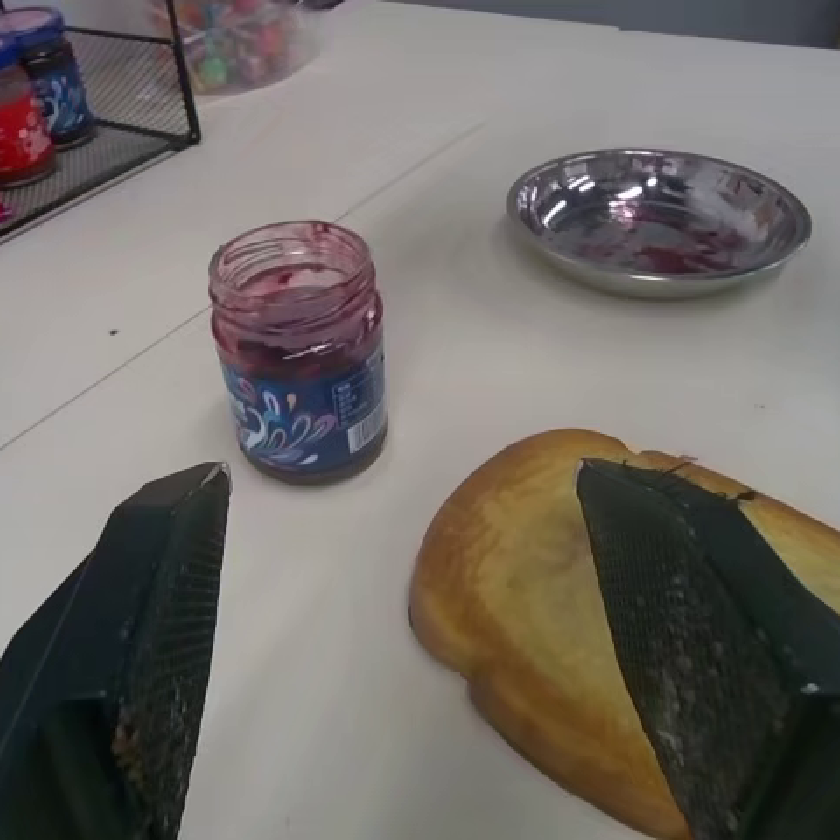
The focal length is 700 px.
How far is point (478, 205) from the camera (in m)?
0.399
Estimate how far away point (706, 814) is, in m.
0.070
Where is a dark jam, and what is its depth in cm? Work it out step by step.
Pixel: (326, 394)
Edge pixels: (292, 222), (306, 481)
Size in the image = sqrt((306 - 292)**2 + (481 - 222)**2) = 259 px
True size ~ 8.8 cm
Depth = focal length * true size / size in the image = 700 * 8.8 / 259 = 23.8 cm
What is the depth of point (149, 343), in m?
0.323
